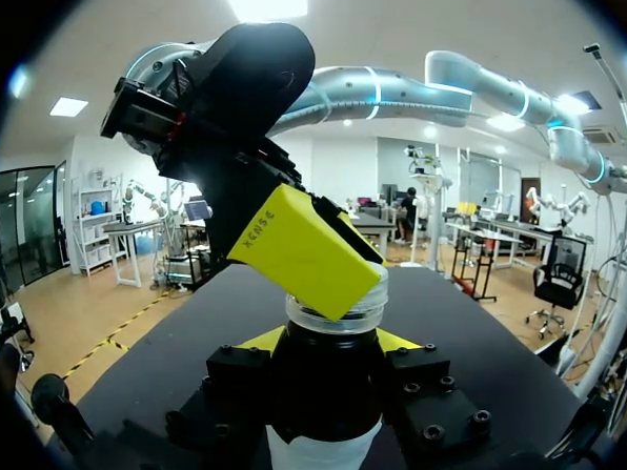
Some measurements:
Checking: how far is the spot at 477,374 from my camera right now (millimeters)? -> 195
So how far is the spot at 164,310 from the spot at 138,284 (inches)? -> 37.8
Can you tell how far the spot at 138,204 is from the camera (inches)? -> 145.3
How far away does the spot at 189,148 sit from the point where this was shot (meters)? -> 0.083
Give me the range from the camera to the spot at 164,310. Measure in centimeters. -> 175.4
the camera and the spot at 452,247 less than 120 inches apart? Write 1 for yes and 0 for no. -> 0
